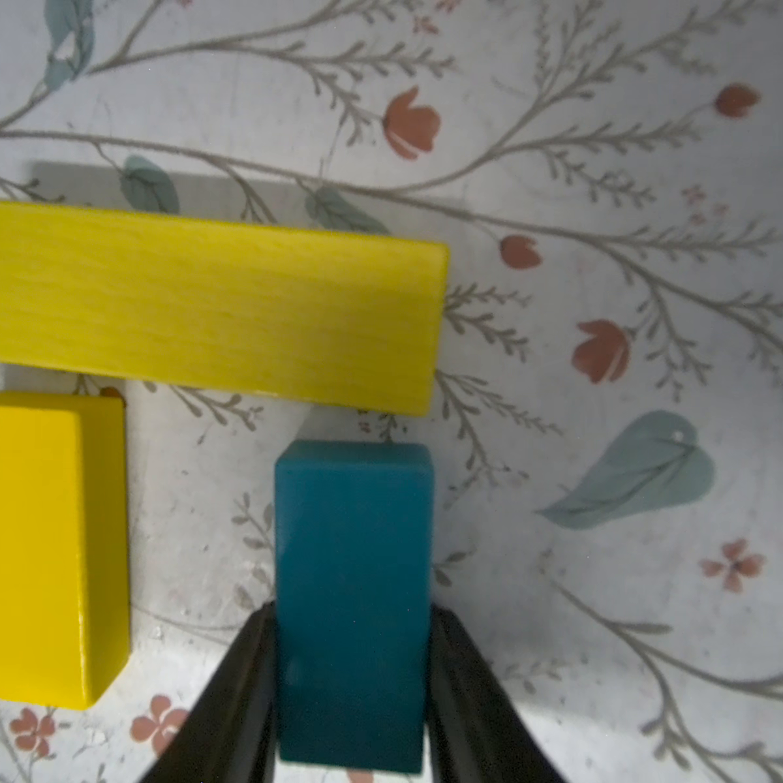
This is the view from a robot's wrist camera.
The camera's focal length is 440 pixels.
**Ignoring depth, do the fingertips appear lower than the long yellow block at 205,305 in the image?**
yep

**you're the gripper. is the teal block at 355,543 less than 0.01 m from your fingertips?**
nope

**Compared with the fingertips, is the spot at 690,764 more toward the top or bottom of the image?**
bottom

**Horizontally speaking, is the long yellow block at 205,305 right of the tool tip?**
nope

